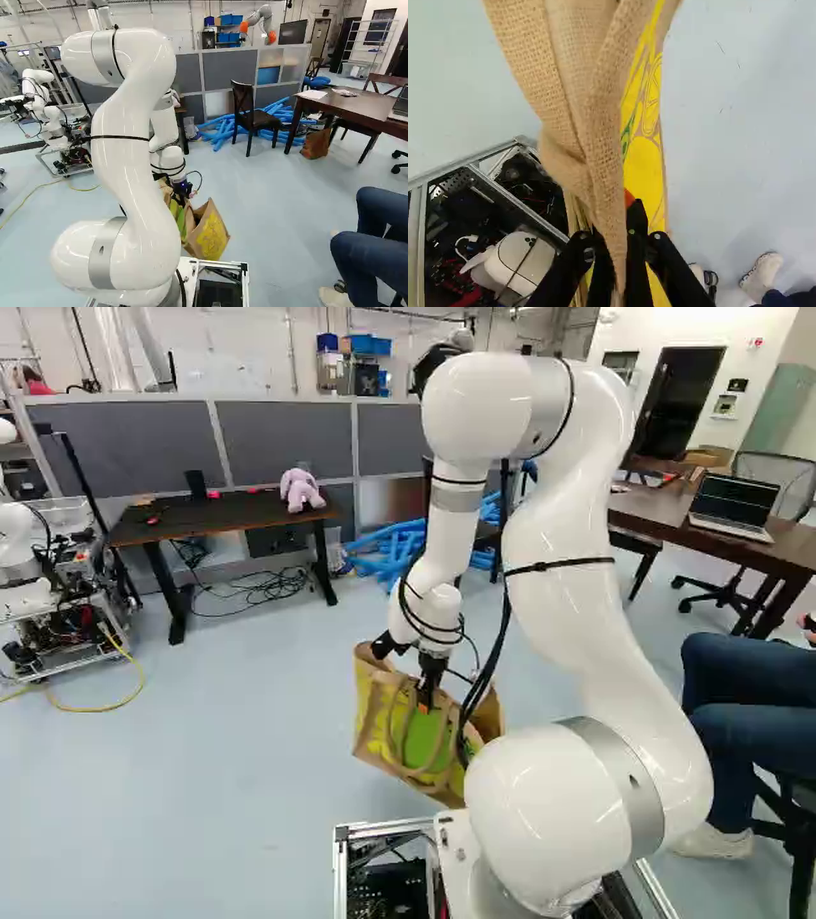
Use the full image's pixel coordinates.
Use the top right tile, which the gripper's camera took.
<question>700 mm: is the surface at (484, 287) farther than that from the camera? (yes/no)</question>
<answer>no</answer>
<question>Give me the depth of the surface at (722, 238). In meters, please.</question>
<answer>0.783 m from the camera.</answer>
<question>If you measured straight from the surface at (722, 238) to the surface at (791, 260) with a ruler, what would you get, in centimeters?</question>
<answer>Looks like 47.9 cm.</answer>
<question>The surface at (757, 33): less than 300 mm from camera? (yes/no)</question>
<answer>no</answer>
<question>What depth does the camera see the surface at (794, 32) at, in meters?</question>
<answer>Depth: 0.524 m.</answer>
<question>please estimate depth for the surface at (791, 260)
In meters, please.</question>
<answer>That's 0.816 m.</answer>
